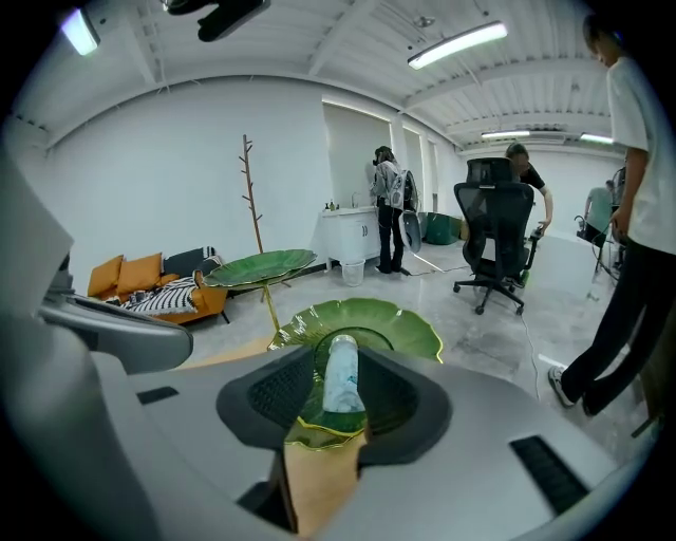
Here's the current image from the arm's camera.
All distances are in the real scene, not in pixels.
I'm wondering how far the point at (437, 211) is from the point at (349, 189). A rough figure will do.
I'd say 287 centimeters.

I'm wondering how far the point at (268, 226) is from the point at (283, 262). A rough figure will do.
I'd say 178 centimeters.

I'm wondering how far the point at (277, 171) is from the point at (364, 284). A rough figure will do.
I'd say 170 centimeters.

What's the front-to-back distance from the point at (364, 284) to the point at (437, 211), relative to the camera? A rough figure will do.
191 centimeters more distance.

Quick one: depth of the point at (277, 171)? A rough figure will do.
It's 170 centimeters away.

